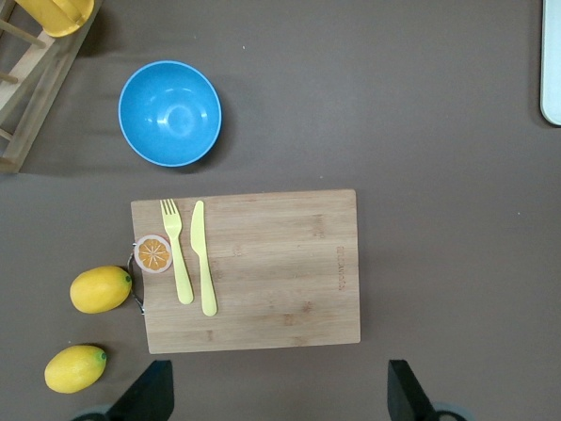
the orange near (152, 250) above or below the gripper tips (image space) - Above.
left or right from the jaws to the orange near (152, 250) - Left.
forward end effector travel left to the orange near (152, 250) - 37.5 cm.
